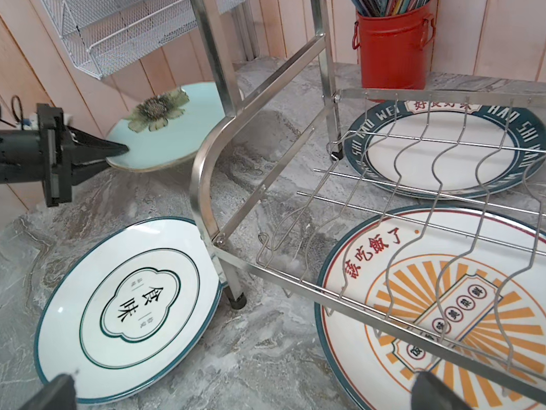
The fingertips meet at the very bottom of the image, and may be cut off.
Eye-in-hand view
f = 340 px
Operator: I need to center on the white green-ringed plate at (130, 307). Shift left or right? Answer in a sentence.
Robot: Horizontally, the white green-ringed plate at (130, 307) is offset from the gripper to the left.
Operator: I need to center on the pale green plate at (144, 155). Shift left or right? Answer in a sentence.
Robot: Horizontally, the pale green plate at (144, 155) is offset from the gripper to the left.
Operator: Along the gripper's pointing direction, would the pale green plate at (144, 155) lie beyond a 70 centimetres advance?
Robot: No
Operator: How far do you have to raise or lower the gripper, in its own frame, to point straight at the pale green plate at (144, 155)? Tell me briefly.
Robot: The gripper should go 0.075 metres down.
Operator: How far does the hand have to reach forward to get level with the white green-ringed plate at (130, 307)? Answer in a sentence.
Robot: Looking down the gripper's axis, the fingertips are behind the white green-ringed plate at (130, 307) by 0.211 metres.
